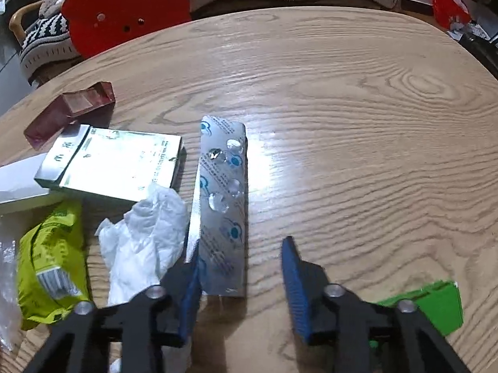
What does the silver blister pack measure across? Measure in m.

0.026 m

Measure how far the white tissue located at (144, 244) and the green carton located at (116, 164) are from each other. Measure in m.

0.061 m

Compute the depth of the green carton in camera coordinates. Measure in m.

0.146 m

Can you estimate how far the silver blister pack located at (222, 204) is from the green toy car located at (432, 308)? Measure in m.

0.123 m

